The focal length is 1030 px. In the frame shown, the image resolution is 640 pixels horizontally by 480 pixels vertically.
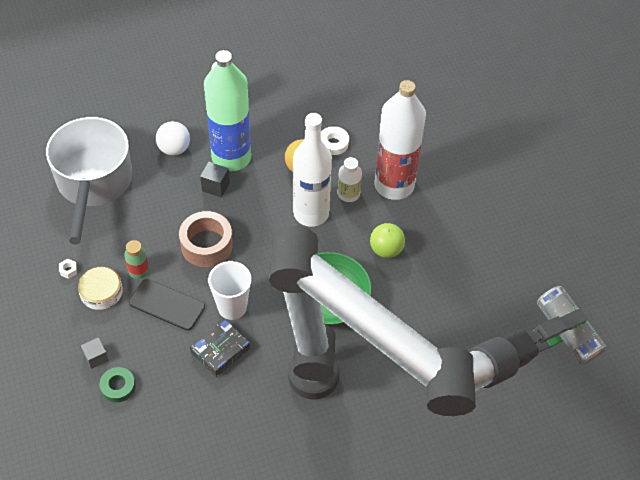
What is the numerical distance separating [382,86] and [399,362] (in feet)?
3.261

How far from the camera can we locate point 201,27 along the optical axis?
8.235 ft

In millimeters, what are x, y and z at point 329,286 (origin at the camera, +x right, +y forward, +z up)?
(15, 1603, -72)

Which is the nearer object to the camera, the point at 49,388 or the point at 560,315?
the point at 560,315

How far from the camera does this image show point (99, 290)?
2.044 metres

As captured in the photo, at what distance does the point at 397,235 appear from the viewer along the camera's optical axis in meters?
2.100

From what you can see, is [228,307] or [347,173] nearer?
[228,307]

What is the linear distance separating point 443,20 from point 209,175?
761 mm

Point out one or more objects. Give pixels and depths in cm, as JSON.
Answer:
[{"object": "cup", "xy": [230, 285], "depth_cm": 205.5}, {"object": "phone", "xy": [167, 304], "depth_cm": 206.0}]

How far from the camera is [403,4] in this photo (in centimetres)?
257.0

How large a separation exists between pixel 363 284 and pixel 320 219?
0.189 meters

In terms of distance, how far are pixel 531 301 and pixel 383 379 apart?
0.355m

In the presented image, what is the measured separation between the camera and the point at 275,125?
7.675 feet

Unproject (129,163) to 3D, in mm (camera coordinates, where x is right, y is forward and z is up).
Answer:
(-408, 2205, 164)

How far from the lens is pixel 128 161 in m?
2.192

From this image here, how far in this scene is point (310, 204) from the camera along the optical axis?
2.119 meters

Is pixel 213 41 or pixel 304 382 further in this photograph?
pixel 213 41

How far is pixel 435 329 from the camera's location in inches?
80.70
